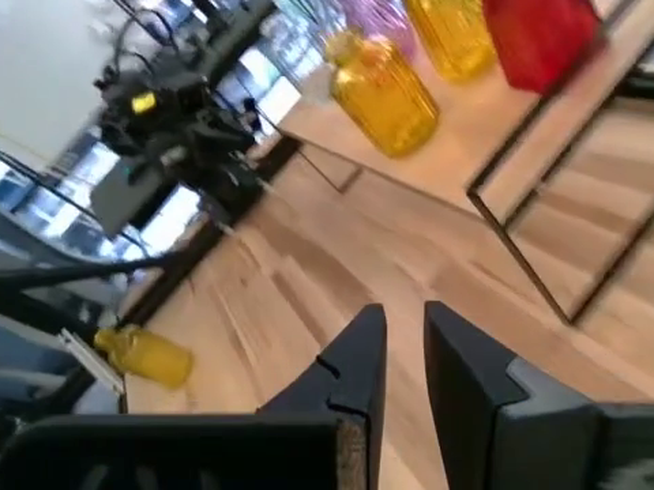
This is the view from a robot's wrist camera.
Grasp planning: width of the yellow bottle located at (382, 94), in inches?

2.3 inches.

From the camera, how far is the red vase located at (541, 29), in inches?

10.7 inches.

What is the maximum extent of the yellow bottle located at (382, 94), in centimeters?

10.3 centimeters.

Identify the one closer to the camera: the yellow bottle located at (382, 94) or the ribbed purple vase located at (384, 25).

The yellow bottle.

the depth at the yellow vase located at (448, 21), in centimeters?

32.8 centimeters.

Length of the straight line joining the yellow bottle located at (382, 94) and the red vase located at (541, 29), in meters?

0.114 meters.

